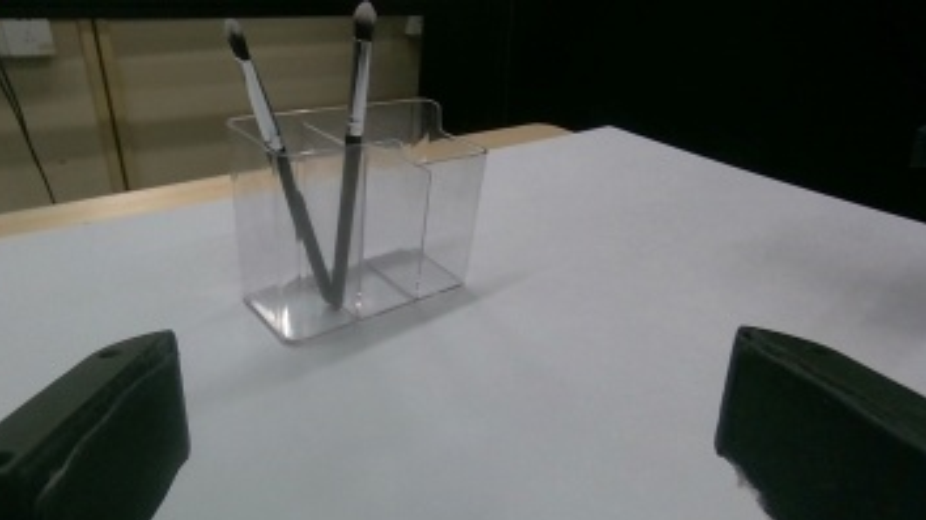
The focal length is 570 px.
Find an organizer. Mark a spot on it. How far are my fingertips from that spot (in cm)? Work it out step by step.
Where the fingertips would meet: pixel (444, 351), depth ≈ 11.4 cm
Organizer: pixel (409, 226), depth ≈ 29.8 cm
Forward = object depth - fingertip depth = 29.8 - 11.4 = 18.4 cm
Right of the fingertips ≈ -0.3 cm
Down from the fingertips ≈ -5.4 cm
Straight-line distance = sqrt(forward^2 + right^2 + down^2) = sqrt(18.4^2 + (-0.3)^2 + (-5.4)^2) = 19.2 cm
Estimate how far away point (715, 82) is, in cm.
105.8
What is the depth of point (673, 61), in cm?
111.4
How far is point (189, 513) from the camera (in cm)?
20.5
